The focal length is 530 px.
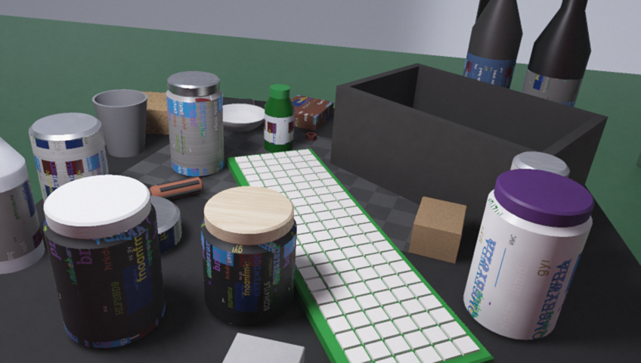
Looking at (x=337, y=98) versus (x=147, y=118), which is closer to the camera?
(x=337, y=98)

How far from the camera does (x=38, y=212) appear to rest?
622 mm

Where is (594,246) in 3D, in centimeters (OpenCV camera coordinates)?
(33.1, 7.8, 63.4)

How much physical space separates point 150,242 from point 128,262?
0.078ft

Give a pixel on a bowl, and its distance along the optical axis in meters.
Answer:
(242, 116), 0.906 meters

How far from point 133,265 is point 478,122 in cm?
57.3

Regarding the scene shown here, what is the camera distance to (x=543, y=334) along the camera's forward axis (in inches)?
18.95

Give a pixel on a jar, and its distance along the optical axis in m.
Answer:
[527, 252], 0.438 m

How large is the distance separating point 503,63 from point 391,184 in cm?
26.9

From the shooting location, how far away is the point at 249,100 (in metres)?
0.977

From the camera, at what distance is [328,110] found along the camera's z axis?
93.0cm

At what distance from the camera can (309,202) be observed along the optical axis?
0.648 metres

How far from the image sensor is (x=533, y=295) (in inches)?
17.89

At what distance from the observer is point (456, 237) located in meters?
0.568

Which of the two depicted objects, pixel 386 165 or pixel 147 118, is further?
pixel 147 118

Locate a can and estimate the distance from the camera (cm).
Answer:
[67,150], 56.1 cm

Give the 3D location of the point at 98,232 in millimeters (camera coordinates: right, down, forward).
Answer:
(-165, 38, 390)

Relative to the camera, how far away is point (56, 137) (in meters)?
0.554

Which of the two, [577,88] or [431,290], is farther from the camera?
[577,88]

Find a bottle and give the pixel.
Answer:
(279,119)

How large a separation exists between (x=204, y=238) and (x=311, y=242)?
153 mm
